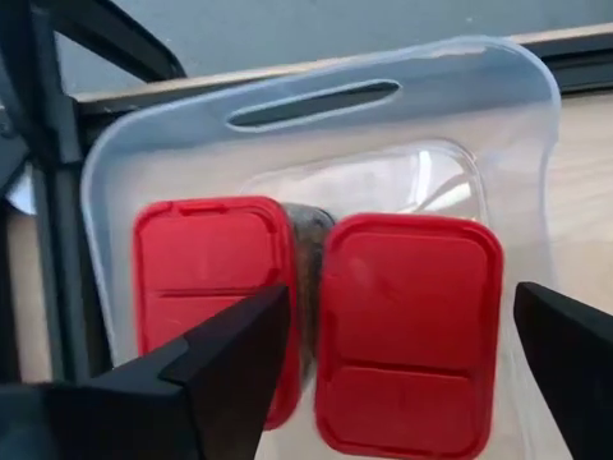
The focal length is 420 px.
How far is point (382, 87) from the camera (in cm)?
18.6
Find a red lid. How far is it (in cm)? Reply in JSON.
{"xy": [413, 266], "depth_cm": 10.6}
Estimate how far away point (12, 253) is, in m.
0.208
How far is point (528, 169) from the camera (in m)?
0.186
